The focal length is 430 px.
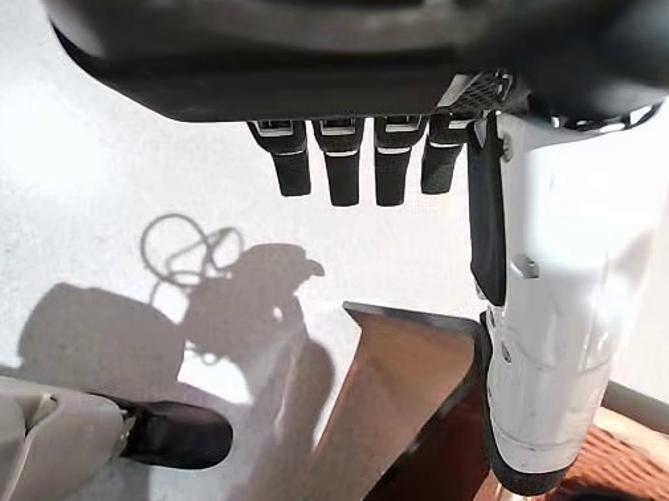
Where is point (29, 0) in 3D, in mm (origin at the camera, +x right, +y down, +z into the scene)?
(-375, -309, 539)

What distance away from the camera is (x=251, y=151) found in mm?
571

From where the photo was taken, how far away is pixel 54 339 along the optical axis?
1.527 ft

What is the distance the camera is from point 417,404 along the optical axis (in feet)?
1.80

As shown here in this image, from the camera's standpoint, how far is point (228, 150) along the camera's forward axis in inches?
22.18

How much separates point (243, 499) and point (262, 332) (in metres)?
0.17

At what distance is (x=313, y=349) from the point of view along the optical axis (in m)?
0.53

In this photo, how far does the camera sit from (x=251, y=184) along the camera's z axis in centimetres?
56.1

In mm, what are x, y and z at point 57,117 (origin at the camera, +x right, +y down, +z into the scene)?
(-323, -157, 517)

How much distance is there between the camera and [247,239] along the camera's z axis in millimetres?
543

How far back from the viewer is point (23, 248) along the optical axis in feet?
1.57

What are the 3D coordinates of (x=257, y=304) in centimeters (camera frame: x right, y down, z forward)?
(-9.2, 6.5, 52.7)

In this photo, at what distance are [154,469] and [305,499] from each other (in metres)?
0.16

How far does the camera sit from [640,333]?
2.317 feet

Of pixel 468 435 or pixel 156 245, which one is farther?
pixel 156 245

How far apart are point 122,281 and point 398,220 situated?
35.6cm

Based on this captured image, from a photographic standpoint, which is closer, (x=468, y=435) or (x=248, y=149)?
(x=468, y=435)

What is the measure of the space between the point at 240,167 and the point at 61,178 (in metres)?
0.20

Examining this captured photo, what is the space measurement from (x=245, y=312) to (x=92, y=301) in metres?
0.16

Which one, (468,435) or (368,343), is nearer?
(468,435)

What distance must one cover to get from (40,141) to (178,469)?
39.5 cm
